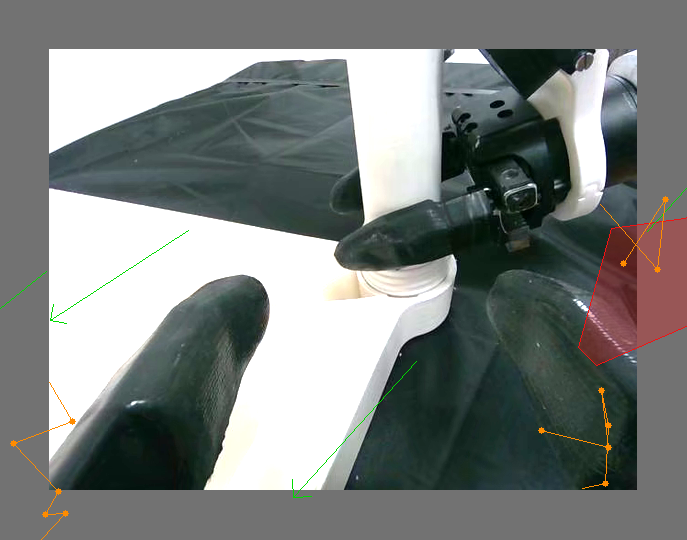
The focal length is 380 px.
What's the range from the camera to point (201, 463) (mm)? roughly 64 millimeters
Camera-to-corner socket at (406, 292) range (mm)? roughly 178 millimeters
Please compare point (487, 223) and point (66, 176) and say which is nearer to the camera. point (487, 223)
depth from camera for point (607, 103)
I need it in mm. roughly 154 millimeters
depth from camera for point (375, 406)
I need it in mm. roughly 169 millimeters
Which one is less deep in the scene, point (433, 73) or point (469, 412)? point (433, 73)
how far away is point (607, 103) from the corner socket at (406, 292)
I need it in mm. roughly 115 millimeters
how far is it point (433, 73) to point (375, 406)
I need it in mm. roughly 140 millimeters
